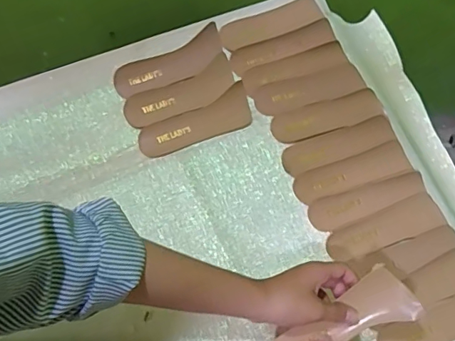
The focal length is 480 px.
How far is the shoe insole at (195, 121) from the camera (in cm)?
62.8
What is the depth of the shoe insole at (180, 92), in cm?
63.9
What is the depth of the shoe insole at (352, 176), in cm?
60.8
